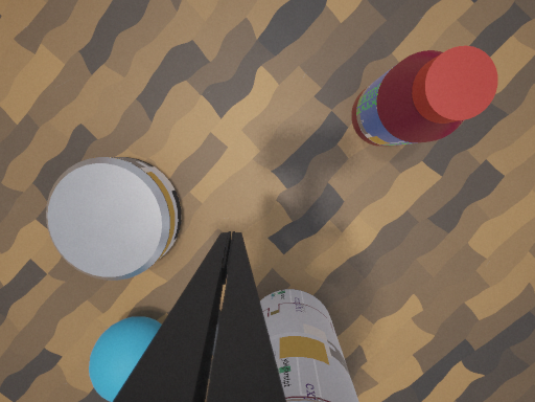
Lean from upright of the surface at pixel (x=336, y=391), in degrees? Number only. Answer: 0
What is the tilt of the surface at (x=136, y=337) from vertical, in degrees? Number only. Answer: 26
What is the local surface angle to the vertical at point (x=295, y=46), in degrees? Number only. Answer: 90
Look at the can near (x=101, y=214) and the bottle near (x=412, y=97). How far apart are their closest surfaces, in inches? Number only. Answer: 5.5
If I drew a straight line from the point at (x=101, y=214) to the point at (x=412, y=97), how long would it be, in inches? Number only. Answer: 7.7
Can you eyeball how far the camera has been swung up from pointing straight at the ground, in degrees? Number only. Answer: 8
